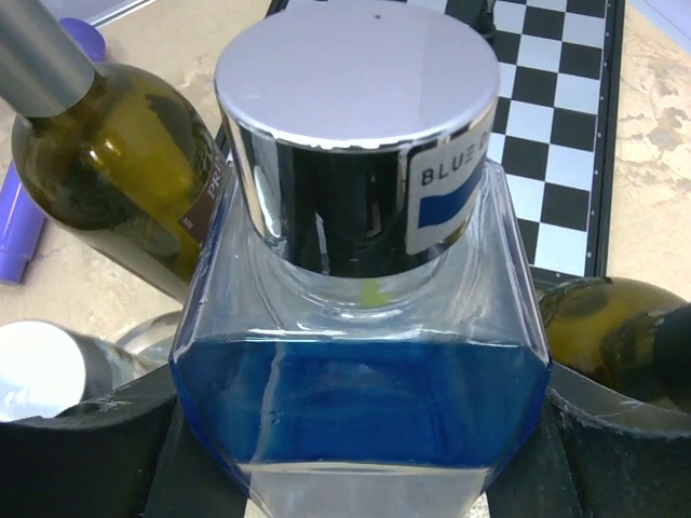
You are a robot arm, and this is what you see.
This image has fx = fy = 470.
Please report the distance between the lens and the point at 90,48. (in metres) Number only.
0.412
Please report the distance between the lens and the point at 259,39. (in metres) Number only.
0.068
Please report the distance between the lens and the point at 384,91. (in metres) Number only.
0.061
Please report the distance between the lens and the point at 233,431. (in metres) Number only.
0.078
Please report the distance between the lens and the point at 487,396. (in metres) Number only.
0.073
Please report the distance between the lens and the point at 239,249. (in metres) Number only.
0.085
